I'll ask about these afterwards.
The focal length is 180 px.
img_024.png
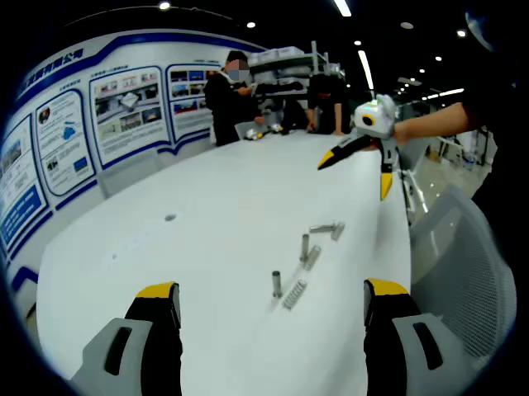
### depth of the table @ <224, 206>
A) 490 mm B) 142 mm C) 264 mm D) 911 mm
A)

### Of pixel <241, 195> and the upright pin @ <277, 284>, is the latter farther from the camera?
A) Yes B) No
B)

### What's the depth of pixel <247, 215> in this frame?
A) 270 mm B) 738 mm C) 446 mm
C)

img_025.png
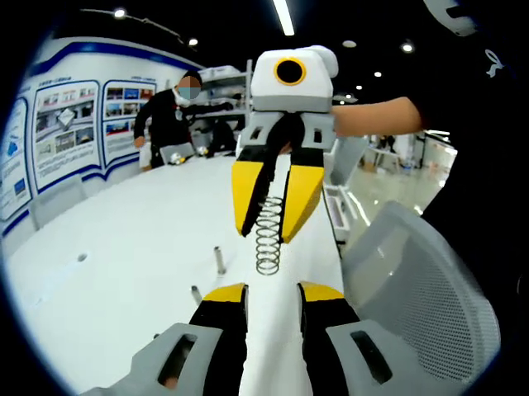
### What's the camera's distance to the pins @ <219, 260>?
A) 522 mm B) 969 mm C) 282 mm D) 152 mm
C)

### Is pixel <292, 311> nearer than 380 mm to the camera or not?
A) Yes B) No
A)

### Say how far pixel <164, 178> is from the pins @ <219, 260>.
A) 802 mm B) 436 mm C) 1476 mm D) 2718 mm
A)

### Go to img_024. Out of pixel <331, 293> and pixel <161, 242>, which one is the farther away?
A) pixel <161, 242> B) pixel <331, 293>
A)

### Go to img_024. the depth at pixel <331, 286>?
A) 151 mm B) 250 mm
B)

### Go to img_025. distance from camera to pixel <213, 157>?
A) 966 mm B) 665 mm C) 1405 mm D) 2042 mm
C)

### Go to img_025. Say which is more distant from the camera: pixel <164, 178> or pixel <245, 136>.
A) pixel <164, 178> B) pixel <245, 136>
A)

